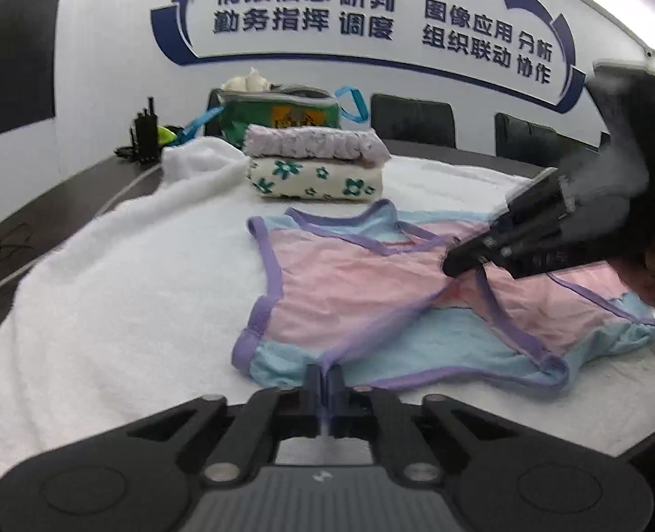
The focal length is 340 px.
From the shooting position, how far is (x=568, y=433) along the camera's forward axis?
0.137 meters

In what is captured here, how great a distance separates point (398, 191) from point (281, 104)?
38.4 cm

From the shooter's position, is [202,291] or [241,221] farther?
[241,221]

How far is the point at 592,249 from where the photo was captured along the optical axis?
0.403 ft

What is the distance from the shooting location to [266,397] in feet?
0.311

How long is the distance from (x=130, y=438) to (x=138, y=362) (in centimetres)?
13.0

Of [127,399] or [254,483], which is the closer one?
[254,483]

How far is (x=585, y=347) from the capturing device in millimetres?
182

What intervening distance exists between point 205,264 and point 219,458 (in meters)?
0.232

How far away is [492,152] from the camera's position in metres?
2.670

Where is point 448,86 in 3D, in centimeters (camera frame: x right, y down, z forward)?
(99.7, -150.8, 239.5)

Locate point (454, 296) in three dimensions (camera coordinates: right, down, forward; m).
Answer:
(0.096, 0.022, 0.242)

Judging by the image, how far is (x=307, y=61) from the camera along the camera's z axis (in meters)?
2.245

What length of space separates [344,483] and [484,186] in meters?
0.666

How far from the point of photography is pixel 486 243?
183 millimetres

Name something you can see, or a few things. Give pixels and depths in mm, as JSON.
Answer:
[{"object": "white towel", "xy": [109, 282], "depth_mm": 239}, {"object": "dark table", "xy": [41, 210], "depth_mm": 421}, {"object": "garment", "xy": [351, 282], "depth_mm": 248}, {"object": "black radio", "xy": [145, 130], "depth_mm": 668}]

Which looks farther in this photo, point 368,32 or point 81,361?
point 368,32

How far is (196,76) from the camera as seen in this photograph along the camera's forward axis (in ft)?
7.155
